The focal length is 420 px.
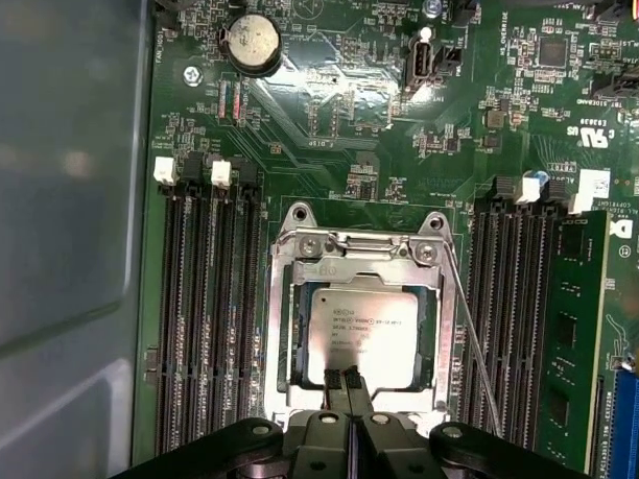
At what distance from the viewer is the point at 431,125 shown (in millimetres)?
169

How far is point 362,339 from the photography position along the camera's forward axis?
6.38 inches

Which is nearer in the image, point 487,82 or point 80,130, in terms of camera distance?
point 80,130

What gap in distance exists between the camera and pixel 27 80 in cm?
9.8

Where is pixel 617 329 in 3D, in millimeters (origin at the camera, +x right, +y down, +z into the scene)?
(127, 38, 174)

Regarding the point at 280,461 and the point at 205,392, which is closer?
the point at 280,461

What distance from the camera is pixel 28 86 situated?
0.10 meters

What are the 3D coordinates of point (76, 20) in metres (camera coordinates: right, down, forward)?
(-0.068, -0.062, 0.116)

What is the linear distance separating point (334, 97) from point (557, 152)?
9.5cm

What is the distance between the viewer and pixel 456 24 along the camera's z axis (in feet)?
0.55

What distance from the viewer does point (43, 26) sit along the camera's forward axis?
0.10 m

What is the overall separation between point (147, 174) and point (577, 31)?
186 millimetres

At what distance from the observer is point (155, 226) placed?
16.5 centimetres

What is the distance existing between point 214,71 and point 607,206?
172 millimetres

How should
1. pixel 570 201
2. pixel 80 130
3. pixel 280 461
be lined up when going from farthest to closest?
pixel 570 201
pixel 80 130
pixel 280 461

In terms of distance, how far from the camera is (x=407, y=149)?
16.9 centimetres

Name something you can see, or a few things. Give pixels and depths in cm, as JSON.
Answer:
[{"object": "cpu cover", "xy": [279, 329], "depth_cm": 16.7}, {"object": "green memory module", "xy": [578, 329], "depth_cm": 14.8}]

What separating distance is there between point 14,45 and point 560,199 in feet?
0.57
